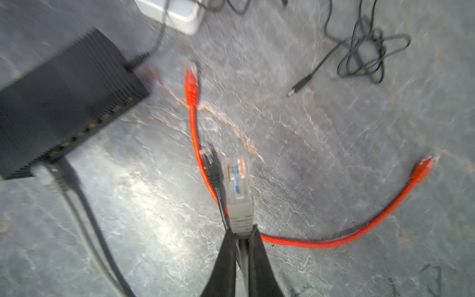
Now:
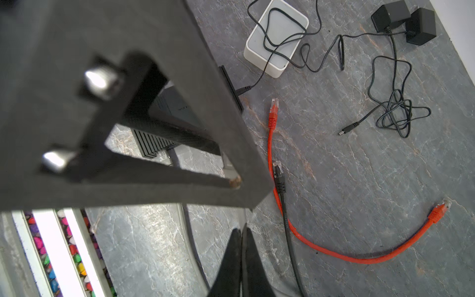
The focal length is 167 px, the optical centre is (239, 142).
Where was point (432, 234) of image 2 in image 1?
[417, 196]
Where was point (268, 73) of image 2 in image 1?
[178, 29]
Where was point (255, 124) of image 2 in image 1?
[172, 104]
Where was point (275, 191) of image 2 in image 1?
[209, 185]
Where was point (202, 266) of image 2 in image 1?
[131, 287]
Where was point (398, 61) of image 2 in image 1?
out of view
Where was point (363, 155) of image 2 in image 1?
[323, 116]
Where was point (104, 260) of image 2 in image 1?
out of view
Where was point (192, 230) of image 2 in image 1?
[110, 250]
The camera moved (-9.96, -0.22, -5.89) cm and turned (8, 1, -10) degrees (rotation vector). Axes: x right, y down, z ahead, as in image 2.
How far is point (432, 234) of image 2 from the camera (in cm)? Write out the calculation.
Same point in image 1: (417, 196)
Lens distortion: small, but non-square pixels can throw off triangulation
Depth ≈ 27.9 cm
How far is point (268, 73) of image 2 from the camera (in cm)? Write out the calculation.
Same point in image 1: (178, 29)
Lens distortion: small, but non-square pixels can throw off triangulation
Depth ≈ 26.8 cm
